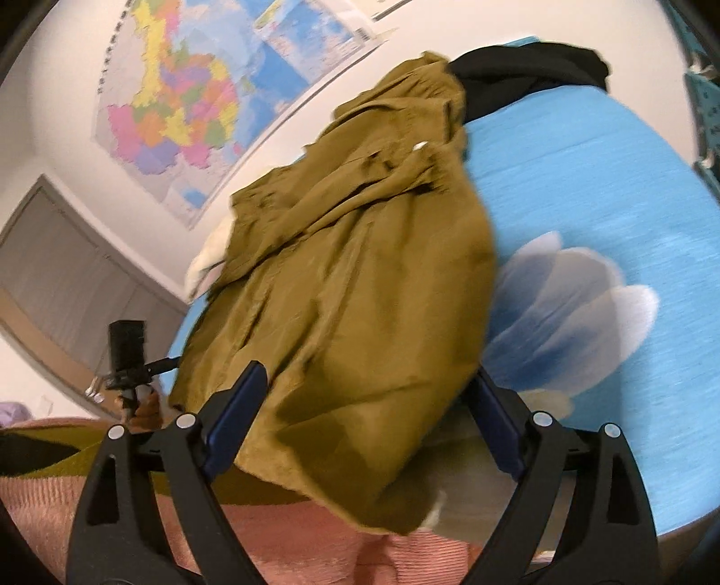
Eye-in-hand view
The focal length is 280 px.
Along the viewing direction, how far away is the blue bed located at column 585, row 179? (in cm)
roughly 11.4 cm
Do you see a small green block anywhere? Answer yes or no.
no
